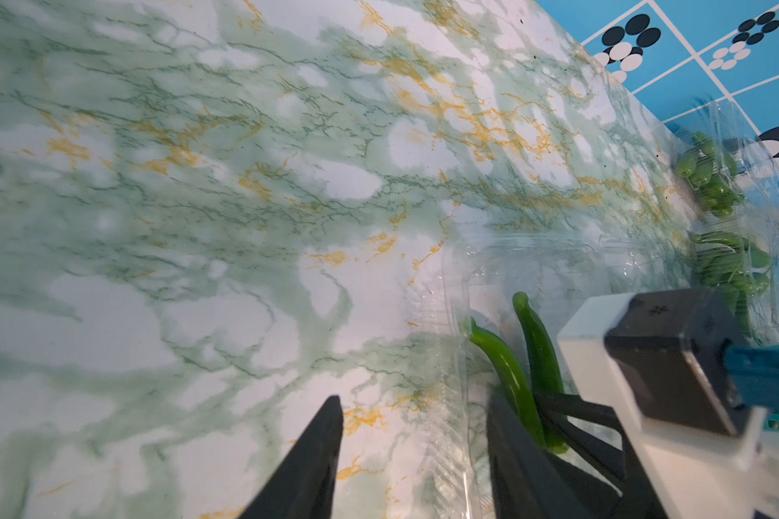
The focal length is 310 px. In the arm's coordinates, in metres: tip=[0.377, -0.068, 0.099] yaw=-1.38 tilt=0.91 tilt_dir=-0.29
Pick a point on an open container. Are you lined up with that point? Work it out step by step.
Open container: pixel (553, 266)
Where the gripper would land if it went straight down: (324, 381)
Gap right in the image ≈ 0.196 m
Gap up in the image ≈ 0.077 m
Image right, in the arm's axes = (cos(yaw), sin(yaw)) = (cos(-1.38), sin(-1.38)) = (0.190, -0.982)
Image up, in the arm's axes = (-sin(yaw), cos(yaw)) = (0.982, 0.190)
Move = gap right × image right + gap up × image up = 0.196 × (0.190, -0.982) + 0.077 × (0.982, 0.190) = (0.113, -0.178) m
Goal = tip + move = (0.377, -0.068) + (0.113, -0.178) = (0.490, -0.246) m
Distance to move = √(0.113² + (-0.178)²) = 0.211 m
Lined up (within 0.02 m)? 0.211 ≥ 0.02, so no
